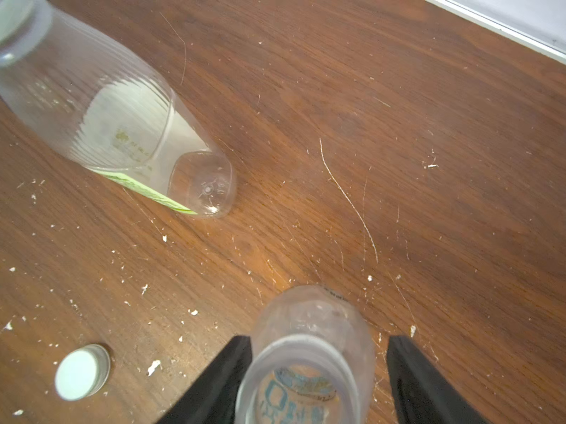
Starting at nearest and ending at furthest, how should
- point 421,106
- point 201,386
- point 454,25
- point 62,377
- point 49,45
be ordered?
point 201,386, point 49,45, point 62,377, point 421,106, point 454,25

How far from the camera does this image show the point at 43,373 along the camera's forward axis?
25.2 centimetres

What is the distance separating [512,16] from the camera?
256 mm

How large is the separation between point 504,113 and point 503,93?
2.8 cm

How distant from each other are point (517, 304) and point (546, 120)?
0.675 ft

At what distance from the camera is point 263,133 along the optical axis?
289 millimetres

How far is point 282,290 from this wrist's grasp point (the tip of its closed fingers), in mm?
146

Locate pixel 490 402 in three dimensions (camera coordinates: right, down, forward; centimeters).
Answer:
(18.1, 15.7, 18.8)

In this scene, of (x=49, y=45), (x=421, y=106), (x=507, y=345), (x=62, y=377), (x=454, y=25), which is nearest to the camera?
(x=49, y=45)

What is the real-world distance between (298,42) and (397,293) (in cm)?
31.6

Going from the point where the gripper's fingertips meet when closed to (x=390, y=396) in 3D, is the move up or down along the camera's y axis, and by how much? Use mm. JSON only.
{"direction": "down", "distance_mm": 102}

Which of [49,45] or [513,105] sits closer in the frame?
[49,45]

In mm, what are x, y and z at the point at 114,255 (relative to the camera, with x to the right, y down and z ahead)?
(-177, 43, 274)

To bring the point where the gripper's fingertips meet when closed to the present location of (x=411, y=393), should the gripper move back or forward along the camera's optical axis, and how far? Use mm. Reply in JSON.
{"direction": "back", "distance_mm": 24}

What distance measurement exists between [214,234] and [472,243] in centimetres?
26.8

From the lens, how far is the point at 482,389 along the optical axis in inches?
7.51

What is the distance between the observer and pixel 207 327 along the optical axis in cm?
23.9

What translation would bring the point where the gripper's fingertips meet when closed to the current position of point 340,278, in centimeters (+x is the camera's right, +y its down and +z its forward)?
(4.7, 1.1, 13.8)

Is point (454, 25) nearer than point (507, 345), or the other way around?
point (507, 345)

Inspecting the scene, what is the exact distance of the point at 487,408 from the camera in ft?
0.613

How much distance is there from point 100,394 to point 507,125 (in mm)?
497

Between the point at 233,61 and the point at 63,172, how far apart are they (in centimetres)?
23.9

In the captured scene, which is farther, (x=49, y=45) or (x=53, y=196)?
(x=53, y=196)

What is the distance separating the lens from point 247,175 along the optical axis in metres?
0.276

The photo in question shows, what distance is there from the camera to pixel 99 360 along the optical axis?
0.790 ft

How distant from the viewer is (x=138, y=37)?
1.170 ft

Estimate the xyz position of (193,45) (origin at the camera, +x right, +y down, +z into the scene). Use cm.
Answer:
(-11.9, -21.2, 34.0)
